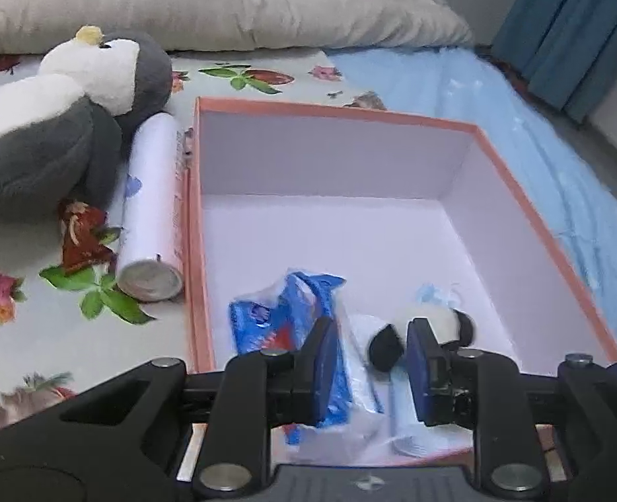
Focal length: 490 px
Operator: Is the spot at pixel column 133, row 391 or the point at column 153, row 210 the nearer one?
Robot: The spot at pixel column 133, row 391.
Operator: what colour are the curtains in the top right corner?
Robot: The curtains are blue.
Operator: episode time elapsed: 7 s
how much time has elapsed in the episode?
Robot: 7 s have elapsed.
Operator: Is the pink-rimmed box at column 335, row 111 more than 1000 mm from where the picture was taken? (yes/no)
Robot: No.
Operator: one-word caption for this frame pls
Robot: Gripper
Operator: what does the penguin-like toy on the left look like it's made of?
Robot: It looks like soft plush fabric.
